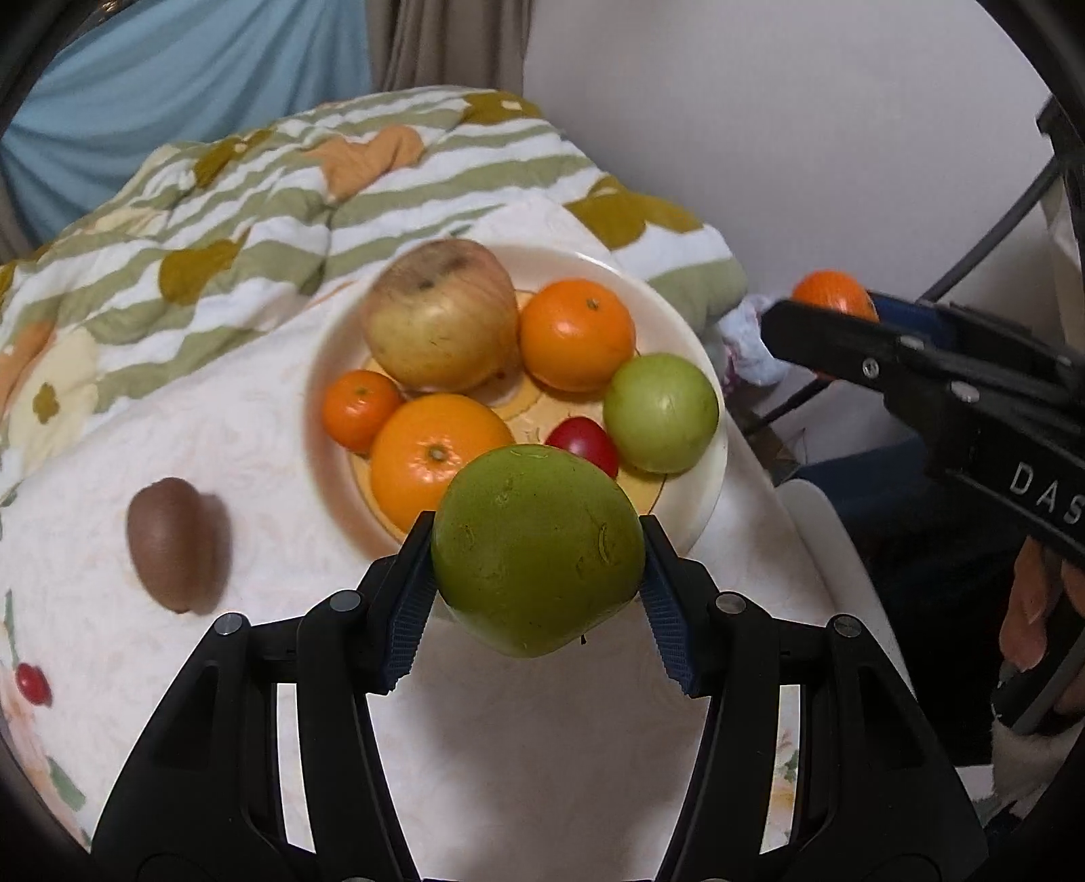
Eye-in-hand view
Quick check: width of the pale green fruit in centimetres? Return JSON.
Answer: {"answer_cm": 5.0}
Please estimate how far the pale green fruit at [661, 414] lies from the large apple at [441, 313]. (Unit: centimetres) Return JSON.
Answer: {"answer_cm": 9.3}
